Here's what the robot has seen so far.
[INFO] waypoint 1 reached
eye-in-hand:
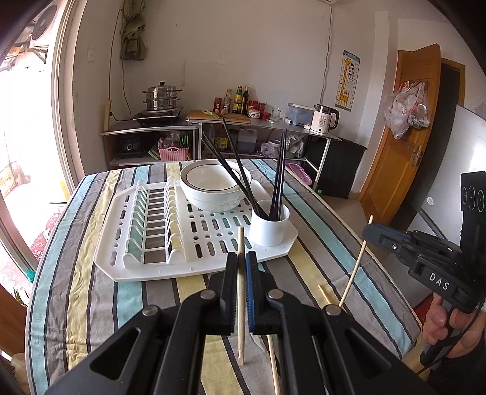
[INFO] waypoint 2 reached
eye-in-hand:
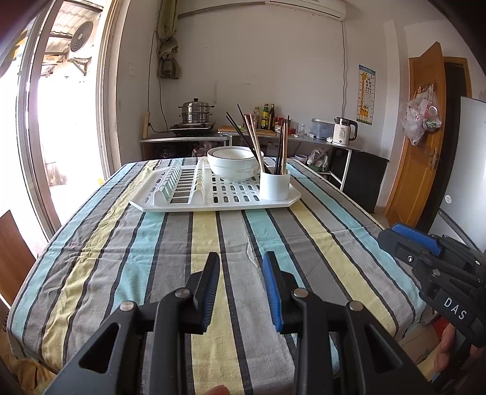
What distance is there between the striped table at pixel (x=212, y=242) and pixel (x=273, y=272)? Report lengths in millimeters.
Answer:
Around 204 mm.
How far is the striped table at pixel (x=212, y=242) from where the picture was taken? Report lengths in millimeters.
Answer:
About 290 mm.
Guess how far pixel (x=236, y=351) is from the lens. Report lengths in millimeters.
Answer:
Roughly 144 mm from the viewpoint.
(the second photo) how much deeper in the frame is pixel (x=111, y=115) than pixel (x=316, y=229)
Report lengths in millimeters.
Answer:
Something like 586 mm.
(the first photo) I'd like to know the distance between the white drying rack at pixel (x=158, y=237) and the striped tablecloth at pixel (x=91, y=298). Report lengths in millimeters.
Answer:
Straight line: 175 mm.
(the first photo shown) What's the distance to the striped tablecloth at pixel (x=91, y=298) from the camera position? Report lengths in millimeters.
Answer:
About 201 mm.
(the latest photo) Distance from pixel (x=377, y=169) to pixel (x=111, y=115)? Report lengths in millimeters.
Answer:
2449 mm or so.
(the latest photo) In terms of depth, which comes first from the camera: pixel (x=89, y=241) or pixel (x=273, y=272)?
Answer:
Pixel (x=273, y=272) is the nearer one.
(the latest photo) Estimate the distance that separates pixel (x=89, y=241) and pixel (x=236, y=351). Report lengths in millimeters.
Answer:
About 302 mm.
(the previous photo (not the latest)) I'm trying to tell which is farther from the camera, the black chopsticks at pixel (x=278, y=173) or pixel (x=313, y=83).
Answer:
Pixel (x=313, y=83) is more distant.
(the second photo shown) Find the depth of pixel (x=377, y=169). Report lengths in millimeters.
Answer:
It's 1587 mm away.
